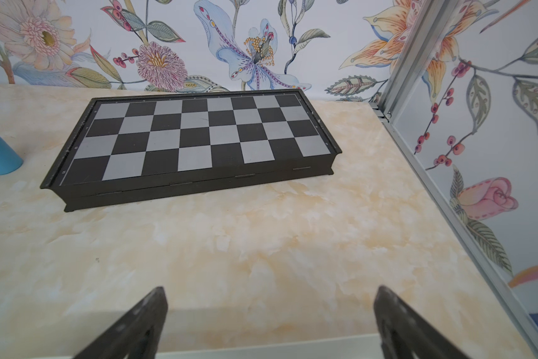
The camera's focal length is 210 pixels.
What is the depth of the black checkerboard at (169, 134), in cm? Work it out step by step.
Physical size ≈ 29.6 cm
Opposite edges: (74, 145), (311, 118)
Size in pixels = √((311 - 74)² + (145 - 118)²) = 239 px
Distance = focal length · physical size / size in pixels = 210 · 29.6 / 239 = 26.0 cm
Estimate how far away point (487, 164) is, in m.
0.29
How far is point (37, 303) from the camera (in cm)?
17.3
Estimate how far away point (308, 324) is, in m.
0.18
